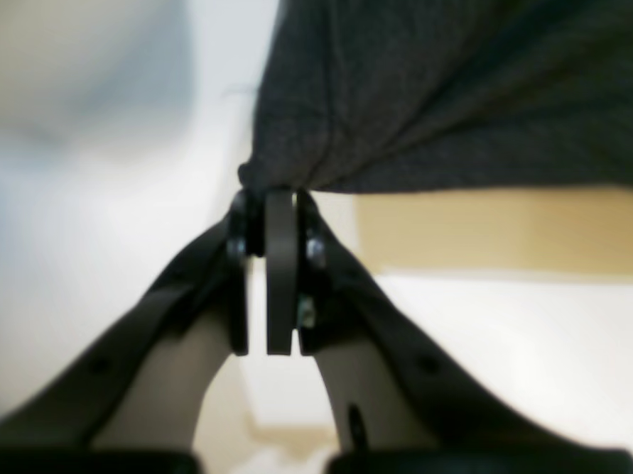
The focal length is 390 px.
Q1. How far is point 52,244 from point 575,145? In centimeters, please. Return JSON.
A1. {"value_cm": 30}

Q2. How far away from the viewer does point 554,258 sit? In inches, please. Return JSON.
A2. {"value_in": 9}

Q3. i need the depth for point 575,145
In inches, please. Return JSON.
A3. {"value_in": 8}

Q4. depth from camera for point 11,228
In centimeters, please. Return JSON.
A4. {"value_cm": 22}

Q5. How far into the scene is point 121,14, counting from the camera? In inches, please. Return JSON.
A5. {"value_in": 9}

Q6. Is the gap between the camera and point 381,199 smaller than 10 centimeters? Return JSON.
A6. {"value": false}

